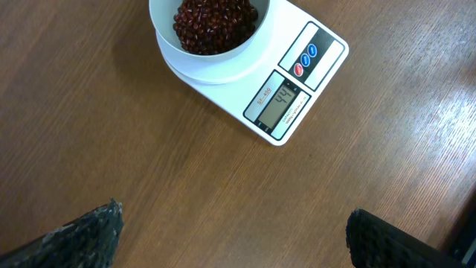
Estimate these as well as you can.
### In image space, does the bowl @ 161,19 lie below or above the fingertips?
Above

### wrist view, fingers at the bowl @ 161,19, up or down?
up

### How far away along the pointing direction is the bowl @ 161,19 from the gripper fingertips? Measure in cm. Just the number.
20.7

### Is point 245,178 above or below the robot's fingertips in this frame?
Above

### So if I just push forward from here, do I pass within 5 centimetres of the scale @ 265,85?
Yep

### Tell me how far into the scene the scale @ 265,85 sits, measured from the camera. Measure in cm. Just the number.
28.8

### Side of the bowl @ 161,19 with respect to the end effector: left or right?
left

